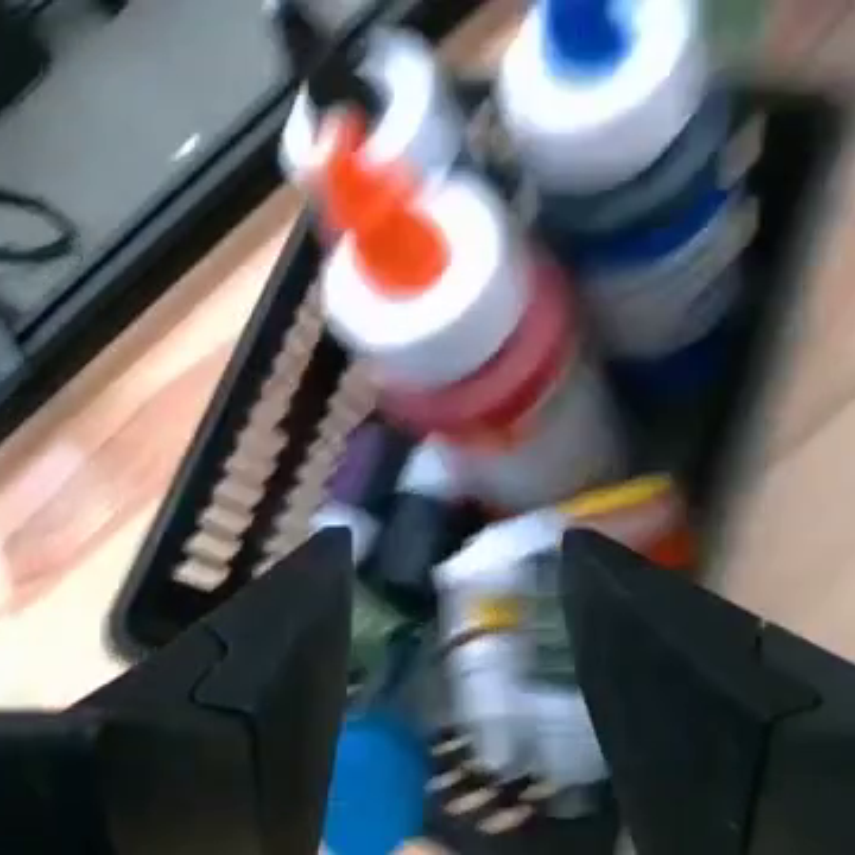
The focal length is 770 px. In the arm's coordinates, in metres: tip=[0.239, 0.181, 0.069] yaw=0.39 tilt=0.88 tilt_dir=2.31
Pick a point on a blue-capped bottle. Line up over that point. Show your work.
Blue-capped bottle: at (611, 96)
Going straight down, the gripper lands at: (533, 630)
Error right in the picture ≈ 0.031 m
Error up in the picture ≈ 0.060 m
Picture right, in the arm's axes = (cos(yaw), sin(yaw)) = (cos(0.39), sin(0.39)) = (0.925, 0.380)
Picture up, in the arm's axes = (-sin(yaw), cos(yaw)) = (-0.380, 0.925)
Move = error right × picture right + error up × picture up = 0.031 × (0.925, 0.380) + 0.060 × (-0.380, 0.925) = (0.006, 0.067) m
New position = tip + move = (0.239, 0.181) + (0.006, 0.067) = (0.245, 0.248) m
Length of the move = √(0.006² + 0.067²) = 0.067 m
Lined up already (within 0.02 m)? 0.067 ≥ 0.02, so no
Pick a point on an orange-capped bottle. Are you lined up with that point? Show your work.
Orange-capped bottle: at (442, 300)
Going straight down, the gripper lands at: (533, 630)
Error right in the picture ≈ 0.005 m, ignoring height (the point only appears left of the landing spot because of the viewpoint)
Error up in the picture ≈ 0.033 m
Picture right, in the arm's axes = (cos(yaw), sin(yaw)) = (cos(0.39), sin(0.39)) = (0.925, 0.380)
Picture up, in the arm's axes = (-sin(yaw), cos(yaw)) = (-0.380, 0.925)
Move = error right × picture right + error up × picture up = 0.005 × (0.925, 0.380) + 0.033 × (-0.380, 0.925) = (-0.008, 0.032) m
New position = tip + move = (0.239, 0.181) + (-0.008, 0.032) = (0.231, 0.213) m
Length of the move = √((-0.008)² + 0.032²) = 0.033 m
Lined up (within 0.02 m)? 0.033 ≥ 0.02, so no
